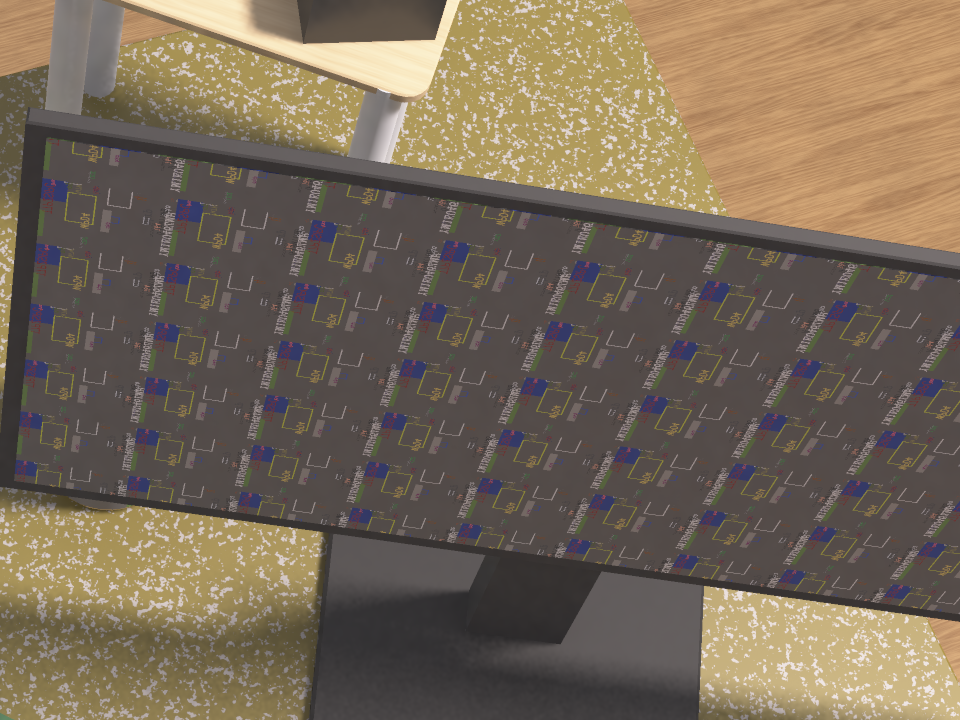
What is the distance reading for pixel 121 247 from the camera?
4.216 feet

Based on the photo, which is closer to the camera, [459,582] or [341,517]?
[341,517]

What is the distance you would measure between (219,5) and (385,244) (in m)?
0.35

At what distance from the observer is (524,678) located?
166.8 cm

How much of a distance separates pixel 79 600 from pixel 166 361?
0.31 meters

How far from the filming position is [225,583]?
1.67 meters

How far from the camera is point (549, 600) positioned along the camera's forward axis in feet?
5.33

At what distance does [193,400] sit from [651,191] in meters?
0.51

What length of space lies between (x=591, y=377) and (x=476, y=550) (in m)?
0.21

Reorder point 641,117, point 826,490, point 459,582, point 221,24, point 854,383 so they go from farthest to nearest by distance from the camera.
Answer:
point 641,117 > point 459,582 > point 221,24 > point 826,490 > point 854,383

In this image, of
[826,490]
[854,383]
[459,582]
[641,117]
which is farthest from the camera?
[641,117]

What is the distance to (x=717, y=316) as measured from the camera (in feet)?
4.27

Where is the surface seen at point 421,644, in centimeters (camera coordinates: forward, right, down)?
(166.6, -3.3, 16.0)

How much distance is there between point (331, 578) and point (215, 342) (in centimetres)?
34.4

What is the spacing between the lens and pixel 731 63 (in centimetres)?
286.2

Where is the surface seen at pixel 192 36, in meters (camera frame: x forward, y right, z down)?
(1.828, -0.178, -0.200)

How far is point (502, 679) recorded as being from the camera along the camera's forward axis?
65.55 inches

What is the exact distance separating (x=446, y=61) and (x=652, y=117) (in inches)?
5.29

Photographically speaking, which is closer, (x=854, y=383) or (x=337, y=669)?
(x=854, y=383)

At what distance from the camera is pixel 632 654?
168.6cm

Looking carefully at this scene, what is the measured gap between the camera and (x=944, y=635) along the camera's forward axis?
2629mm

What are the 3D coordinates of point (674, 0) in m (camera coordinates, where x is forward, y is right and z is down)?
(2.883, 0.190, -0.350)
